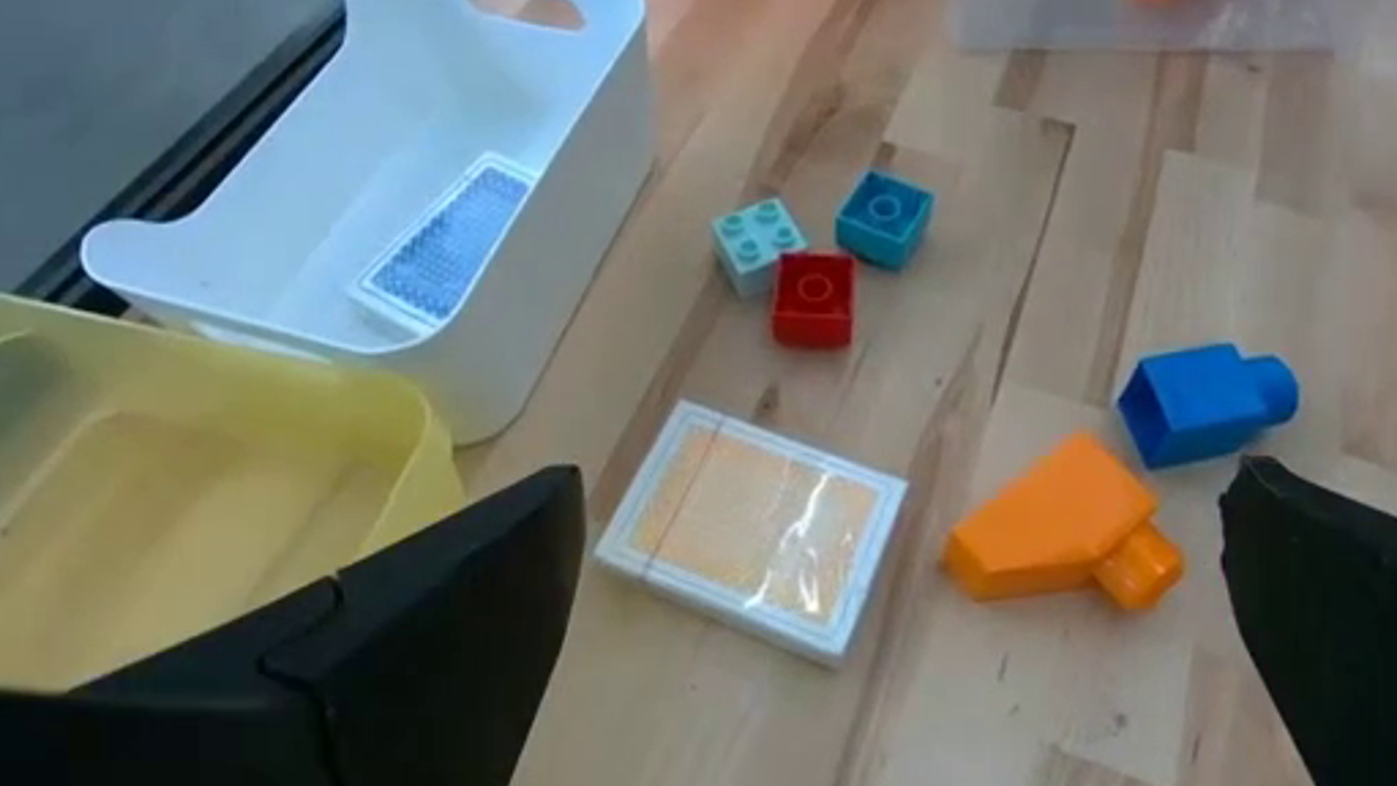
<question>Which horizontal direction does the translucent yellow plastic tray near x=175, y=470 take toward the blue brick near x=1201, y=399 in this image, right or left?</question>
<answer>right</answer>
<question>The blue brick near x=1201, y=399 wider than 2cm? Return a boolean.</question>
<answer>true</answer>
